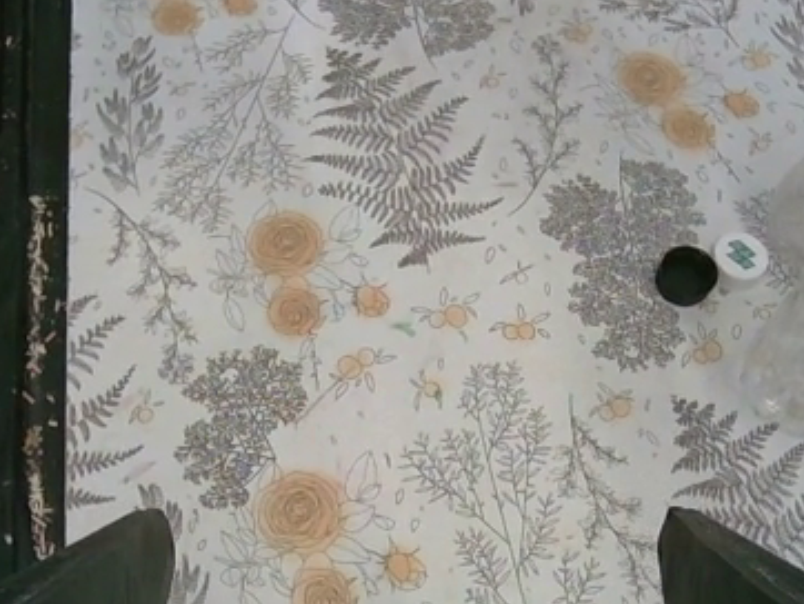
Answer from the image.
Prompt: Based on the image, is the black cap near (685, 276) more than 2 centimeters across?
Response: Yes.

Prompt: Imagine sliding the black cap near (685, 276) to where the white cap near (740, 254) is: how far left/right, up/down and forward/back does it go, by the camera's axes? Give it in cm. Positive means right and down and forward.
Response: (2.8, -1.1, -0.3)

